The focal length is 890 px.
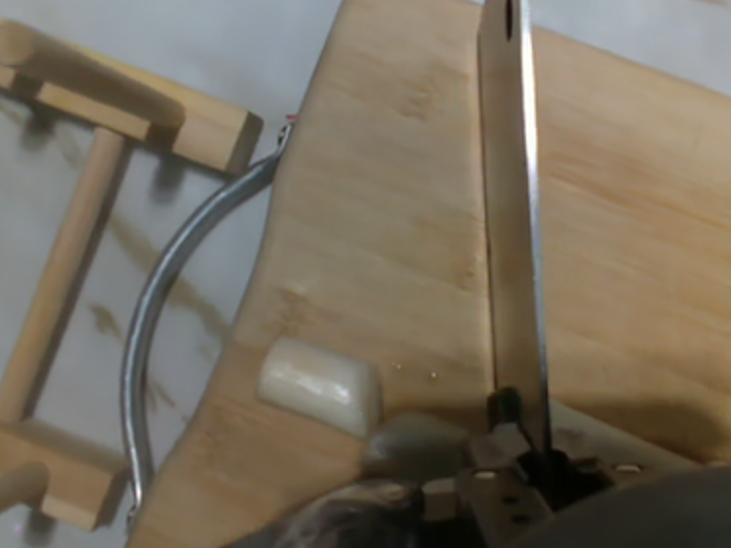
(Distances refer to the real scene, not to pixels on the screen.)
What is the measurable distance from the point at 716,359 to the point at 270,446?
0.129 metres

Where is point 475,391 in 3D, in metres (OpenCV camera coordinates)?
(0.032, 0.034, 0.257)

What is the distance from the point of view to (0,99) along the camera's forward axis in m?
0.285

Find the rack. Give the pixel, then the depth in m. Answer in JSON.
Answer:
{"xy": [24, 69], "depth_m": 0.171}

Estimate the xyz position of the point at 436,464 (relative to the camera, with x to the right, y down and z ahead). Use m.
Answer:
(0.020, 0.054, 0.255)

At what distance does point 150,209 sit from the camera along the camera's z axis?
0.281 m

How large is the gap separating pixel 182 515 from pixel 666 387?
0.475ft

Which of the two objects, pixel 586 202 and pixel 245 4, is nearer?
pixel 586 202

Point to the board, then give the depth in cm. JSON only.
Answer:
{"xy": [696, 267], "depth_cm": 25.1}

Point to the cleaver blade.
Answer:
(511, 188)

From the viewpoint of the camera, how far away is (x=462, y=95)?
0.836ft

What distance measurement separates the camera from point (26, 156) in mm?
284

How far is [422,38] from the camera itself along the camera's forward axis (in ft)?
0.836

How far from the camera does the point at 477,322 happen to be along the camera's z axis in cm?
25.7

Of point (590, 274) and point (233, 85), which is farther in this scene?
point (233, 85)

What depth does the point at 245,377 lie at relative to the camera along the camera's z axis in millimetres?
263

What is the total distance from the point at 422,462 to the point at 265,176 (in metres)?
0.098

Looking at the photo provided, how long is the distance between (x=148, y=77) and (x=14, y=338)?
0.311 feet

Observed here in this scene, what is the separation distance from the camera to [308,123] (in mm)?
259

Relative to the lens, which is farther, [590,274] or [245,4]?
[245,4]
